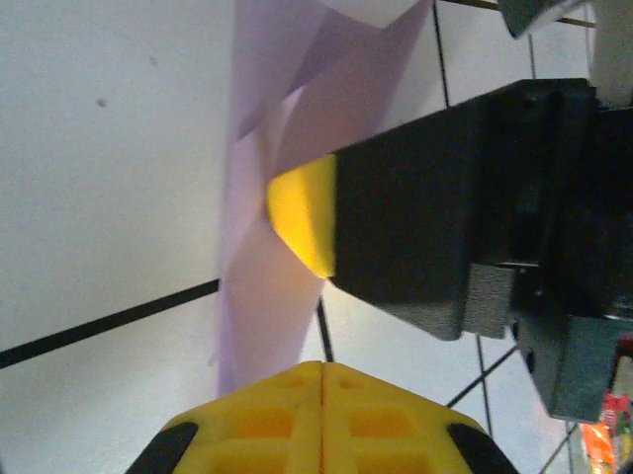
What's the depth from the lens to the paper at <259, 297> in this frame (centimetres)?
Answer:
Depth: 13.2 centimetres.
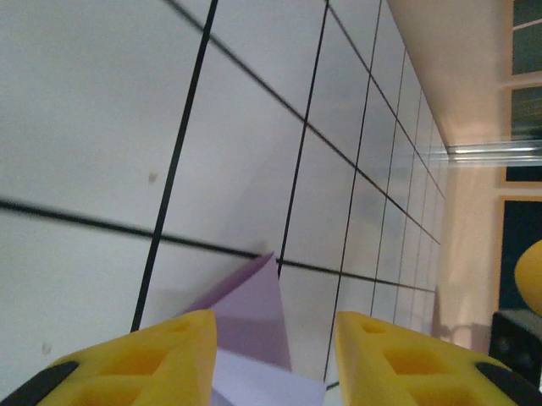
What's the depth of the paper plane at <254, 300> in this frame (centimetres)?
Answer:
Depth: 19.8 centimetres.
